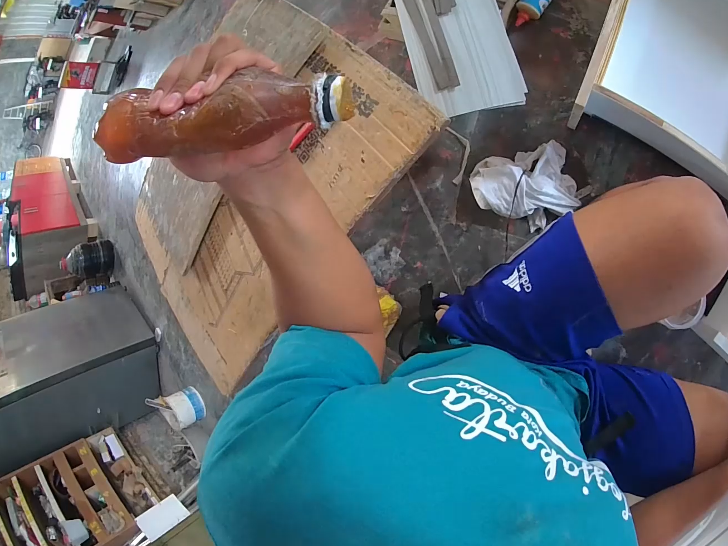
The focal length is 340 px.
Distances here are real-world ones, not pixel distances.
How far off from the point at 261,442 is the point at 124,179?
7.321 ft

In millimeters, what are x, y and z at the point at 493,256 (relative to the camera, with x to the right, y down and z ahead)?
(288, -38, 730)

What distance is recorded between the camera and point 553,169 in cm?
60.2

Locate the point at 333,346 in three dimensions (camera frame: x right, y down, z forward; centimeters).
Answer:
(-2.9, 6.8, 31.7)

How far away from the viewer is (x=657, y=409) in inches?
12.72

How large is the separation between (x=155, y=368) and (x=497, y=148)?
2094mm

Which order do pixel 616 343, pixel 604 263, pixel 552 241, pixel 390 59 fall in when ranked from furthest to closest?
1. pixel 390 59
2. pixel 616 343
3. pixel 552 241
4. pixel 604 263

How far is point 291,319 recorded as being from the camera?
354 mm

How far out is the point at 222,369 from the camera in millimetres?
681

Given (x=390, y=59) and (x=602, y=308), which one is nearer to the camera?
(x=602, y=308)

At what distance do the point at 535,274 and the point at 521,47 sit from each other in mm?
606

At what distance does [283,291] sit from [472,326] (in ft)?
0.838

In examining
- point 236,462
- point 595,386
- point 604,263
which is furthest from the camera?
point 595,386

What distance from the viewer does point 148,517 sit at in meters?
1.191

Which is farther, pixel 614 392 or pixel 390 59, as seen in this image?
pixel 390 59

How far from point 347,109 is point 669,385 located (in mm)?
546

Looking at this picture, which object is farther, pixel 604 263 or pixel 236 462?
pixel 604 263

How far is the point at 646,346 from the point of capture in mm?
554

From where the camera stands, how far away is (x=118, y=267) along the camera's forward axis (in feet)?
6.414

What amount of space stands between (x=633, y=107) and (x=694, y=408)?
1.631 ft

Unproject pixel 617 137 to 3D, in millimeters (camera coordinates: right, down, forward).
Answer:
(530, -308, 549)

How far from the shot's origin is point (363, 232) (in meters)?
0.907

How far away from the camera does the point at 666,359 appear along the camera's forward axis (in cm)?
52.8
